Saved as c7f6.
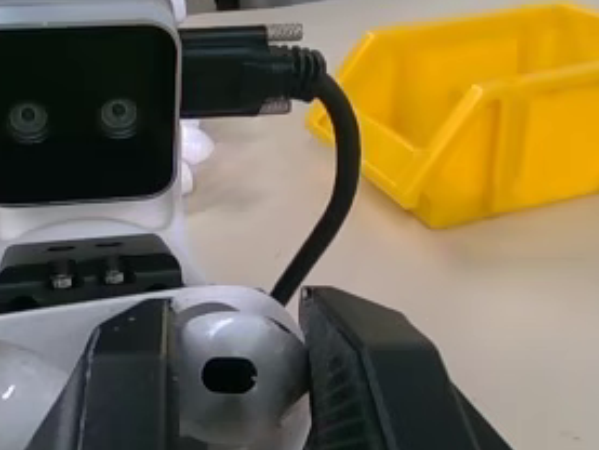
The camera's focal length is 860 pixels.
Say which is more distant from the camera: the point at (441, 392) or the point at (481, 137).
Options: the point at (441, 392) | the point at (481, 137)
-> the point at (481, 137)
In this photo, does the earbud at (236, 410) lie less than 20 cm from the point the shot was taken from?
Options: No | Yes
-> Yes
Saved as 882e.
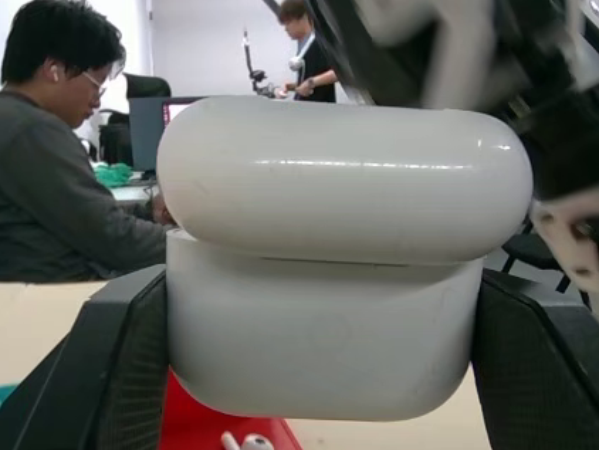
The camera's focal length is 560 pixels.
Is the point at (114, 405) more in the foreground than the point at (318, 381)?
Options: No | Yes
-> Yes
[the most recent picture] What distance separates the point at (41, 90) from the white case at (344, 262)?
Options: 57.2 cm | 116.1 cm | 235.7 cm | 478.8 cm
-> 116.1 cm
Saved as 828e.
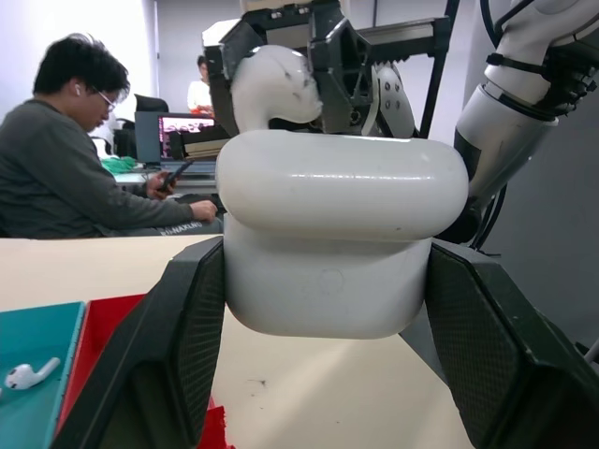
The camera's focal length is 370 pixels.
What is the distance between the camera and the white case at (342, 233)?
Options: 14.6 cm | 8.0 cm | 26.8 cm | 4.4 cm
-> 8.0 cm
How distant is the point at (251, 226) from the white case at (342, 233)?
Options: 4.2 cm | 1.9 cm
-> 1.9 cm
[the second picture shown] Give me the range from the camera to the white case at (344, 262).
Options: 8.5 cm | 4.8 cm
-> 8.5 cm
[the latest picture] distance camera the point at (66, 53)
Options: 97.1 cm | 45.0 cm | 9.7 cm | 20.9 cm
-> 97.1 cm
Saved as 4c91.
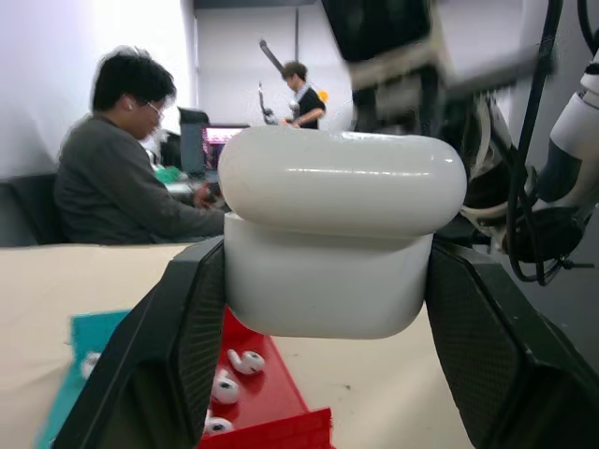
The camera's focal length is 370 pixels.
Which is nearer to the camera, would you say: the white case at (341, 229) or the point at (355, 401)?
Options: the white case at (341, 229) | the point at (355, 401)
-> the white case at (341, 229)
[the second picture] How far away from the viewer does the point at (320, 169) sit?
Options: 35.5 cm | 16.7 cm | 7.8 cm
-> 7.8 cm
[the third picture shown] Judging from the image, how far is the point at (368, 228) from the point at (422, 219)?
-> 1.1 cm
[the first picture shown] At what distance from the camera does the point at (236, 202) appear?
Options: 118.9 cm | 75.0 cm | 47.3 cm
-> 47.3 cm
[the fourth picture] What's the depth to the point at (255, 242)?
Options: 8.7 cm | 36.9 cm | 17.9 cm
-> 8.7 cm
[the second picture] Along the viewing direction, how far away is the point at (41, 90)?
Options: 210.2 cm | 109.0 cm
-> 109.0 cm
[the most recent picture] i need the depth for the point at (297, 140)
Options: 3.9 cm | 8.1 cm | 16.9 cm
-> 8.1 cm
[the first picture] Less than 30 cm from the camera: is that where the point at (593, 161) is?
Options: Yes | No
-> No
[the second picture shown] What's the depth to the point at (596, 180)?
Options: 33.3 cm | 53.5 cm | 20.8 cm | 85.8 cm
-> 20.8 cm
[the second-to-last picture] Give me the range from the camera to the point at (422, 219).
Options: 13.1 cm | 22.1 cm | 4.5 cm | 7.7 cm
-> 7.7 cm
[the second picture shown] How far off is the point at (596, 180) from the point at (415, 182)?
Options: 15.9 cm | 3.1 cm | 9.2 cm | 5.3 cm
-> 15.9 cm
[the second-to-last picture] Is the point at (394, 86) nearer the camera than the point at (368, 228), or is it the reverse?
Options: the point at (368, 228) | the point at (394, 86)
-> the point at (368, 228)
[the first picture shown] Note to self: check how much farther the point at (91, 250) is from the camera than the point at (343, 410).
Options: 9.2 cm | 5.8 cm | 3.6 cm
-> 9.2 cm
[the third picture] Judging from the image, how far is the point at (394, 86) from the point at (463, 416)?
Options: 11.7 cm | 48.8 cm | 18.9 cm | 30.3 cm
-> 18.9 cm
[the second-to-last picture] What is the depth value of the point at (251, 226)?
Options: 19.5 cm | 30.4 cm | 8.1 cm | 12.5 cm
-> 8.1 cm
